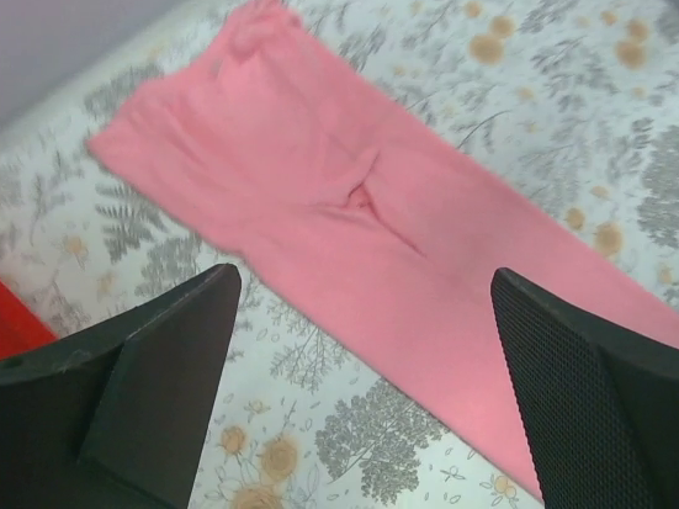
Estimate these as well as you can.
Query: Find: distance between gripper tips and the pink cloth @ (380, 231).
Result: 297 mm
